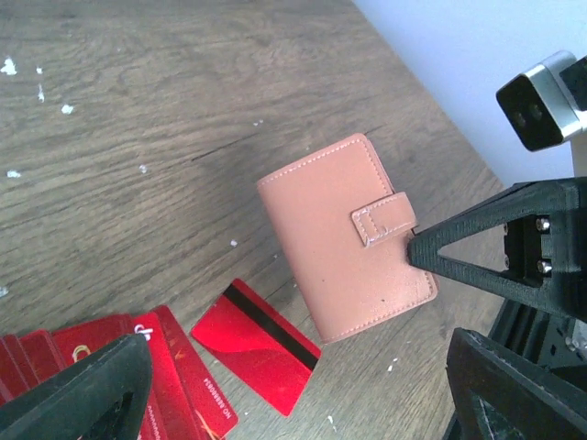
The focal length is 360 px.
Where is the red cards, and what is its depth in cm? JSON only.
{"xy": [298, 367], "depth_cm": 25.3}
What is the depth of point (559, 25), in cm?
46.7
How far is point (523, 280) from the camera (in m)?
0.180
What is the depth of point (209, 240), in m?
0.264
